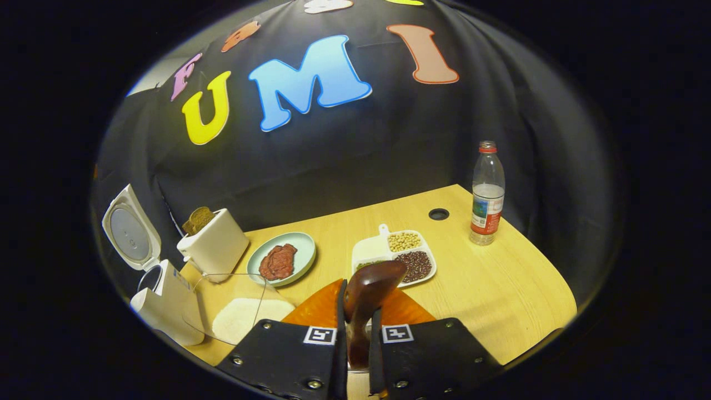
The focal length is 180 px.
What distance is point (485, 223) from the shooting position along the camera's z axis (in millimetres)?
250

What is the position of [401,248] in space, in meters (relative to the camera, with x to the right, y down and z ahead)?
(0.089, 0.101, 0.337)

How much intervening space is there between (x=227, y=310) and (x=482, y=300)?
0.503 meters

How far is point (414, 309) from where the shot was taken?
8.6cm

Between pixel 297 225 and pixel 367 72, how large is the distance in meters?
0.550

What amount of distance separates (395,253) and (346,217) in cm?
21.8

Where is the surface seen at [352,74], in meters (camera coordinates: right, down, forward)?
(-0.011, -0.370, 0.341)

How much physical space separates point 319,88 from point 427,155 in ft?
1.162

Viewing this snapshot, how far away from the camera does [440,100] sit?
1.174 feet

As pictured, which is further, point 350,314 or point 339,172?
point 339,172

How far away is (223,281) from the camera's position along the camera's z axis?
10.77 inches

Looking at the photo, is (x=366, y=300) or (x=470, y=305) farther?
(x=470, y=305)

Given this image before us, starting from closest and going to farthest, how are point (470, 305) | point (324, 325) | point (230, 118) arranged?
point (324, 325) → point (470, 305) → point (230, 118)

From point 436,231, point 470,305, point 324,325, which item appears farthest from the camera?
point 436,231

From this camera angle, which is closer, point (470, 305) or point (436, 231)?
point (470, 305)

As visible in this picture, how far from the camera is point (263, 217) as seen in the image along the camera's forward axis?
0.570 metres

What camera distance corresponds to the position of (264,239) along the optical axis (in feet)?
1.719

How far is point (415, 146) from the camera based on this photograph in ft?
1.421

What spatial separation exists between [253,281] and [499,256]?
0.458 meters

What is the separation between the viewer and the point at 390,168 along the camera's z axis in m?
0.468

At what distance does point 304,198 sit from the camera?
0.525m

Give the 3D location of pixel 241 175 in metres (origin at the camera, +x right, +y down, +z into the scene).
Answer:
(-0.377, -0.105, 0.494)

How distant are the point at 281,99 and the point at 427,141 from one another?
16.60 inches
